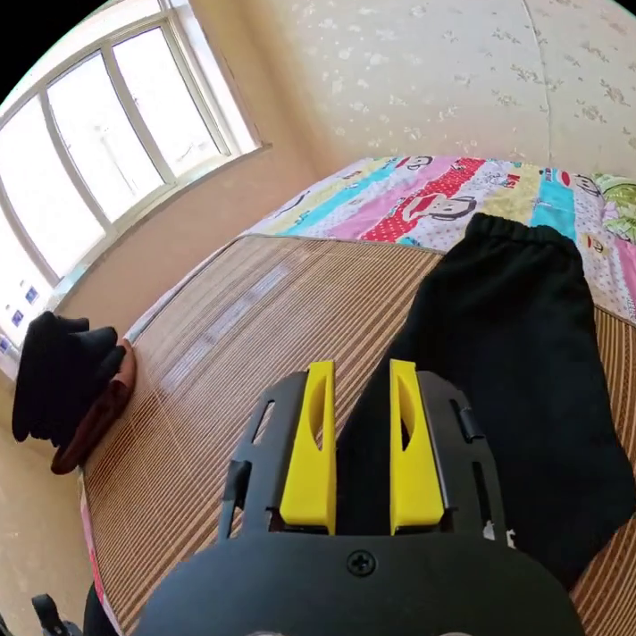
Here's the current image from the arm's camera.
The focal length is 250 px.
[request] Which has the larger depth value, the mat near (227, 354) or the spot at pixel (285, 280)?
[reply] The spot at pixel (285, 280), it's more distant.
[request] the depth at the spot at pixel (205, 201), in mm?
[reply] Looks like 1220 millimetres.
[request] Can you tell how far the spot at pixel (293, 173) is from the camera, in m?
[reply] Roughly 1.409 metres from the viewpoint.
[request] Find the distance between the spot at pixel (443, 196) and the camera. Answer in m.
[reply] 0.585 metres, roughly.
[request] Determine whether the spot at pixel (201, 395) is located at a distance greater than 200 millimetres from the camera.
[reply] yes
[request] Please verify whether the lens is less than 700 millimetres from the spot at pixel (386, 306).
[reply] yes
